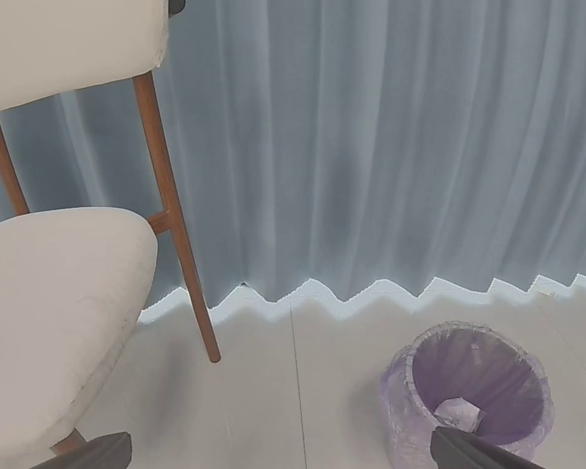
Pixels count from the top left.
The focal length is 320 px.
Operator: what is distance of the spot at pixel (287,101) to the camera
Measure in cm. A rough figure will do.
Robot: 63 cm
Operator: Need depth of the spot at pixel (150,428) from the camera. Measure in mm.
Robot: 551 mm
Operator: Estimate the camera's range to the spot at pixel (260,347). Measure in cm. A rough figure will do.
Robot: 76 cm
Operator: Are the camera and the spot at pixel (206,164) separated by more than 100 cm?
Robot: Nope
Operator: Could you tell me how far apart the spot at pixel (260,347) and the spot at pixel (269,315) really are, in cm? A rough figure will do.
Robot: 11 cm
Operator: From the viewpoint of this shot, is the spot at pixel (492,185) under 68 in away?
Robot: Yep
